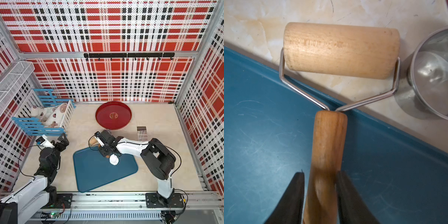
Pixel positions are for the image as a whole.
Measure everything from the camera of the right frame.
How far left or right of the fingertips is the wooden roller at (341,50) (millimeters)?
right 18 mm

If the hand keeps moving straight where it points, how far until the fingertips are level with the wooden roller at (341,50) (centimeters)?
5.3 cm

